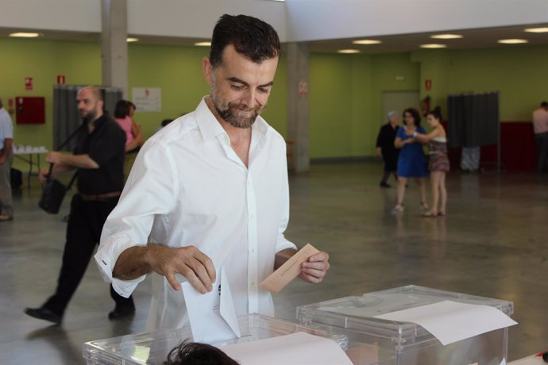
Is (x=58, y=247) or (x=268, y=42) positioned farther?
(x=58, y=247)

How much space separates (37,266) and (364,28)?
11.2m

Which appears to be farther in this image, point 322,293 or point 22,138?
point 22,138

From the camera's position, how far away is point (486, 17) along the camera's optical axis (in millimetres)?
15844

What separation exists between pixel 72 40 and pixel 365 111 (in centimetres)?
989

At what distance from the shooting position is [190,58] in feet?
70.3

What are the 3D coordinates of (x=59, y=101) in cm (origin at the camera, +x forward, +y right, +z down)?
(1625, -417, -157)

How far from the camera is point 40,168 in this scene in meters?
18.6

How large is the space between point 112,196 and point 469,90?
17685 mm

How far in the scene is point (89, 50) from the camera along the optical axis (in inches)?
776

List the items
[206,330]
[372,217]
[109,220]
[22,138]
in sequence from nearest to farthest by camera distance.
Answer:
[206,330] < [109,220] < [372,217] < [22,138]

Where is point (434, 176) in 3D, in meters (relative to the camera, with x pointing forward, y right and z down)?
(12.45, 2.40, -0.09)

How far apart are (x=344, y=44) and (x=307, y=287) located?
14.5 m

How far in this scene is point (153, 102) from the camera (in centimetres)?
2077

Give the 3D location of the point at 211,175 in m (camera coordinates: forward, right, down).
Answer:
(2.44, -0.18, -0.02)

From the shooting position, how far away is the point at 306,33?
771 inches

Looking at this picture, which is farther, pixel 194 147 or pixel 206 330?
pixel 194 147

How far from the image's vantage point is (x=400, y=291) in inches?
104

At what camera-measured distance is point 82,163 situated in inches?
265

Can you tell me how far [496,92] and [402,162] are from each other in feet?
30.2

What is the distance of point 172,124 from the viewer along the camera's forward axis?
245 cm

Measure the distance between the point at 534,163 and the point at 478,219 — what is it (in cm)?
1029

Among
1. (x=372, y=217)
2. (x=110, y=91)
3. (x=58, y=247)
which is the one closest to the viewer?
(x=58, y=247)
